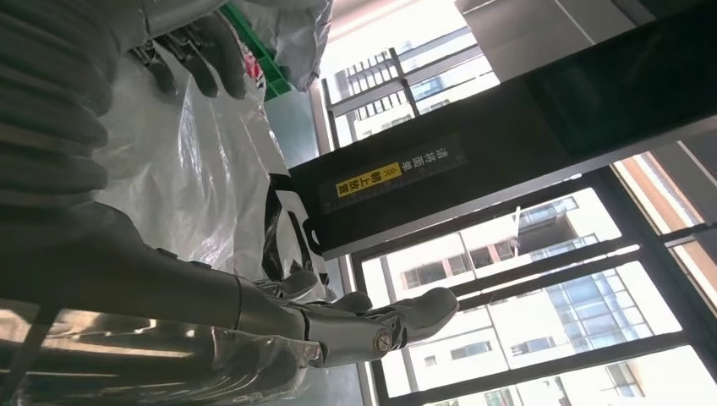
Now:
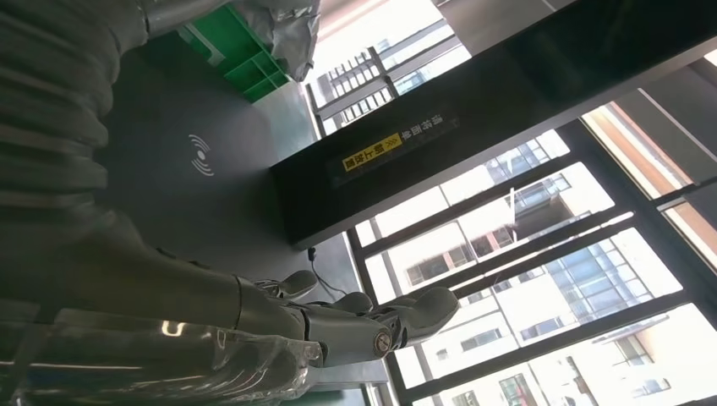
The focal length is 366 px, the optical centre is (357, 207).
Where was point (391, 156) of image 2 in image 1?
[388, 187]
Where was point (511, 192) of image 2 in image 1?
[517, 210]
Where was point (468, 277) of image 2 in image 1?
[465, 291]
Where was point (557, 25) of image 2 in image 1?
[584, 65]
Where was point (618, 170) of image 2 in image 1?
[629, 200]
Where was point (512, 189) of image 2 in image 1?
[519, 208]
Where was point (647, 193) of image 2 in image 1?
[656, 227]
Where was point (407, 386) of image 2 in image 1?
[391, 395]
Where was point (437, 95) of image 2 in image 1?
[444, 126]
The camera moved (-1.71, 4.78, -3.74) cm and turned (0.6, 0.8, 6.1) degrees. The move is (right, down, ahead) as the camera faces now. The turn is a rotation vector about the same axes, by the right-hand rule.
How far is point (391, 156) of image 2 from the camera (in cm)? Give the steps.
In image 1: (388, 187)
Lens distortion: small
Without the rotation = (388, 187) rotated by (-0.6, -0.8, -6.1) degrees = (381, 188)
Disparity in y = 188 − 156 = 32 px
Pixels from centre = 188 − 207 = -19 px
Depth = (focal length × move down − pixels from centre × move ahead) / disparity = (366 × 4.78 − (-19) × (-3.74)) / 32 = (1749.48 − 71.06) / 32 = 1678.42 / 32 = 52.5 cm
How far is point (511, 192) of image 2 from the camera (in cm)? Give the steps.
In image 1: (517, 210)
Lens distortion: small
Without the rotation = (517, 210) rotated by (-0.6, -0.8, -6.1) degrees = (511, 197)
Disparity in y = 197 − 192 = 5 px, too small to triangulate
Estimated depth ≈ 316.7 cm
